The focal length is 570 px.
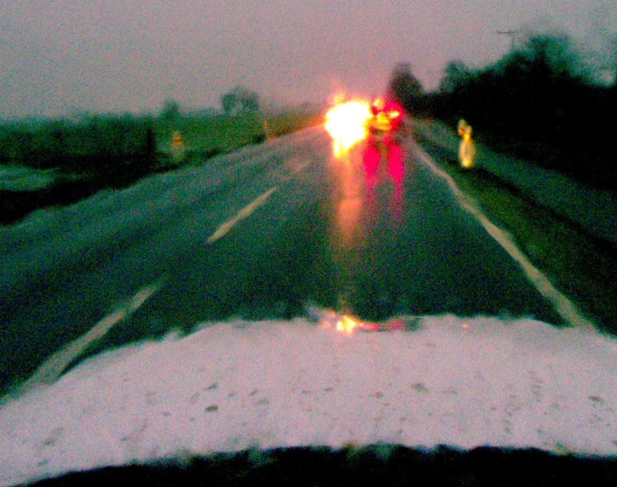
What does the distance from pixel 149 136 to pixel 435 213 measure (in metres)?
19.8

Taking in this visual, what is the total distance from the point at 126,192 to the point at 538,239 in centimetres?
884

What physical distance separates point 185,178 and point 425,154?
7559 mm

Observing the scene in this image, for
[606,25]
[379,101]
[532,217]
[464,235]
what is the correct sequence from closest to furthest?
1. [464,235]
2. [532,217]
3. [606,25]
4. [379,101]

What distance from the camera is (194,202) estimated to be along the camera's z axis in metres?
9.59

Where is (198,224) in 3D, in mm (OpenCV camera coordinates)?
(-1379, -270, 7552)

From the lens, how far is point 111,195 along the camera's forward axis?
11975 mm

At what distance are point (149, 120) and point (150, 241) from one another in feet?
63.9

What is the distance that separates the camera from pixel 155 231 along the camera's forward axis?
7.59 m

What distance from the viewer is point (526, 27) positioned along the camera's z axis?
32.2m

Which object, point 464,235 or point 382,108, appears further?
point 382,108

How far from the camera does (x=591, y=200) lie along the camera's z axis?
9362mm

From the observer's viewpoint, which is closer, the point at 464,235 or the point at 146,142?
the point at 464,235

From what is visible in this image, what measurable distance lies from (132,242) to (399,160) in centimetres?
1819

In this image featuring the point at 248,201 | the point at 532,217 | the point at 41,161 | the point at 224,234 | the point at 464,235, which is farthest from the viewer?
the point at 41,161

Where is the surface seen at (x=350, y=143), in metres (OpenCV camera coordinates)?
(1.79, -4.16, 24.07)

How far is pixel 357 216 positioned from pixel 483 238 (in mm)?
1850

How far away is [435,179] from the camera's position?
38.4ft

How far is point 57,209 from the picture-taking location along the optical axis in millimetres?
10359

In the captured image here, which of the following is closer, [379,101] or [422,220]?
[422,220]

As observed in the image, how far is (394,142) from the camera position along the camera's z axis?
937 inches

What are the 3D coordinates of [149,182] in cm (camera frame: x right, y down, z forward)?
(-365, -145, 1362)

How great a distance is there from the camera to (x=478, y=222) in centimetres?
745
